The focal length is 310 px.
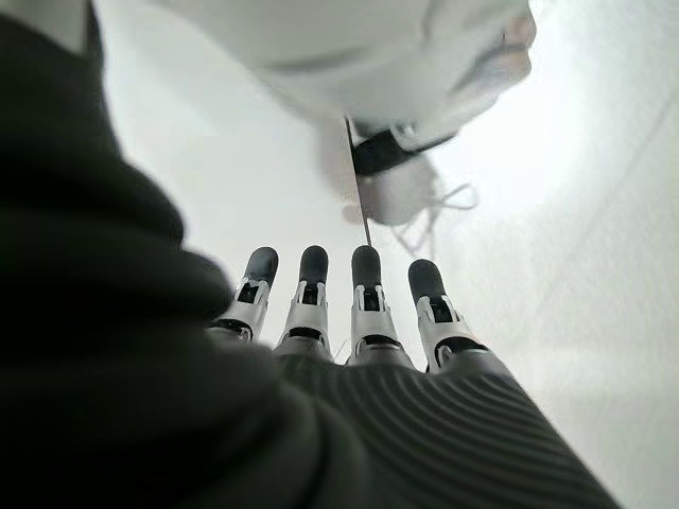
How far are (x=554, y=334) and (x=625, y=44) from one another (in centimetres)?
42.2

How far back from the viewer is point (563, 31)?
0.441 meters

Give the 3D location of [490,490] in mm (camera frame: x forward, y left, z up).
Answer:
(50, -28, -37)

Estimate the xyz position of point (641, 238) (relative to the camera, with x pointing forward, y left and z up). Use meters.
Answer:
(0.442, -0.462, 0.029)

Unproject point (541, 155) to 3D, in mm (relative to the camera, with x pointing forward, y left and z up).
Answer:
(458, -329, 149)

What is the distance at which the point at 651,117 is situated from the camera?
1.408 ft

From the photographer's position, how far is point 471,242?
1.633 ft

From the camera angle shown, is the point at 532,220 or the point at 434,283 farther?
the point at 532,220

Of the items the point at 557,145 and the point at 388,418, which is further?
the point at 557,145

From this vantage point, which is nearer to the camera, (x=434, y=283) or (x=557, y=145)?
(x=434, y=283)

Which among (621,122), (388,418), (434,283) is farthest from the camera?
(621,122)

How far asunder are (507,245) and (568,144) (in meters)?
0.161

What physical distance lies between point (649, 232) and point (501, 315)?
0.742ft

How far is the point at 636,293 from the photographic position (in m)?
0.448

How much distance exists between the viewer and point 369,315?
107 mm

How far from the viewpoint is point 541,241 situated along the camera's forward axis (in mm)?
473

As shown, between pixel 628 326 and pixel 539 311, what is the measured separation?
117 mm

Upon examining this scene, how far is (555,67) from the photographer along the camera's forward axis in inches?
17.57

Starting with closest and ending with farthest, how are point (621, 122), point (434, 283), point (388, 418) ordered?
point (388, 418), point (434, 283), point (621, 122)

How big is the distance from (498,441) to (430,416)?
0.039 ft

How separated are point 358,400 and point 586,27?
2.069 ft

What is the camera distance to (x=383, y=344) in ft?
0.314

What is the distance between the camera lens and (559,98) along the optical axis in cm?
44.8
